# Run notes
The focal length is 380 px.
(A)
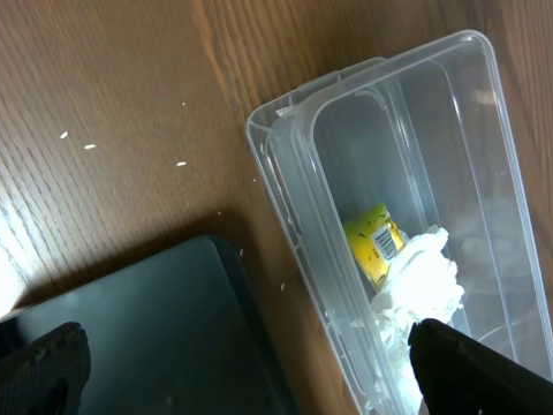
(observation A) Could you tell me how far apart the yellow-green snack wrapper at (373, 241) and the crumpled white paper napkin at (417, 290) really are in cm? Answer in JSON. {"estimate_cm": 5.6}
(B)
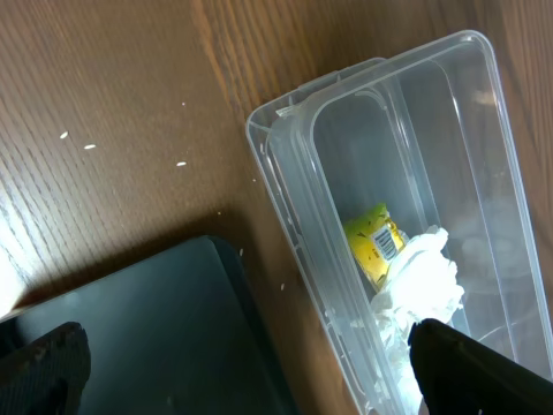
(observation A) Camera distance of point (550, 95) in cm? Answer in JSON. {"estimate_cm": 40.5}
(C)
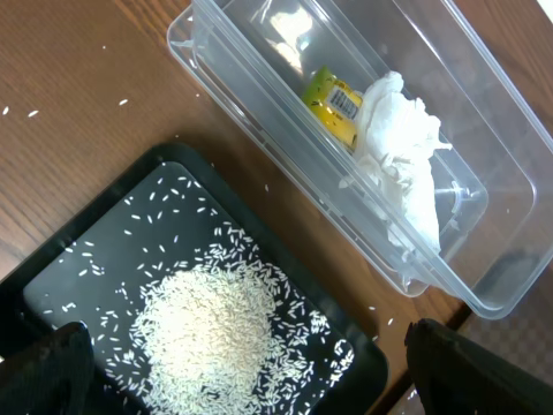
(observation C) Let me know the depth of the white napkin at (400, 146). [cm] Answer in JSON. {"estimate_cm": 31.3}
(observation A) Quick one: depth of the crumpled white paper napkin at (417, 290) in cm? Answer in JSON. {"estimate_cm": 32.2}
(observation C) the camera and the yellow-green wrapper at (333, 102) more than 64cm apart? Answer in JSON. {"estimate": false}
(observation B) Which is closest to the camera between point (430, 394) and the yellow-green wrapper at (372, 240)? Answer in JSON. {"estimate": "point (430, 394)"}
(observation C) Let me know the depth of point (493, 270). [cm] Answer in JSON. {"estimate_cm": 31.9}
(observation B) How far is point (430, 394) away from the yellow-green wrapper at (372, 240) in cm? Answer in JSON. {"estimate_cm": 23.1}
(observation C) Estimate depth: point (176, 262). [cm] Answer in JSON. {"estimate_cm": 30.1}
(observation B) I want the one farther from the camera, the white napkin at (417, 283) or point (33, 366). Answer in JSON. {"estimate": "white napkin at (417, 283)"}
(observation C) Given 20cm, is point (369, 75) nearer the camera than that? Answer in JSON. {"estimate": false}
